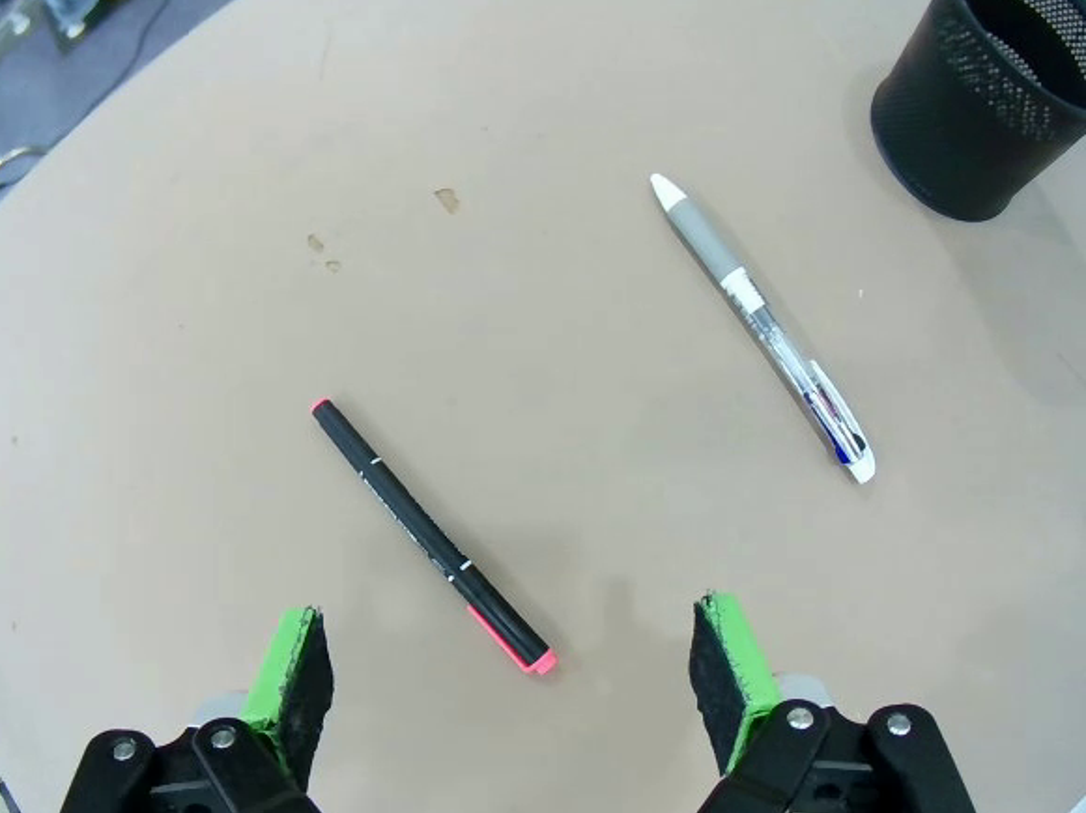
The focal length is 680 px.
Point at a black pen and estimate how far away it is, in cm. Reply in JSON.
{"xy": [427, 535], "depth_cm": 24.2}
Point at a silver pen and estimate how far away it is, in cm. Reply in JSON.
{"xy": [763, 324], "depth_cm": 23.5}
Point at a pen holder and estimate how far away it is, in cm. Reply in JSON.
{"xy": [985, 86], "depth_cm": 15.9}
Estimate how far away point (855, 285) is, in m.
0.237
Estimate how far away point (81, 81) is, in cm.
141.2
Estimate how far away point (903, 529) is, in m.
0.224
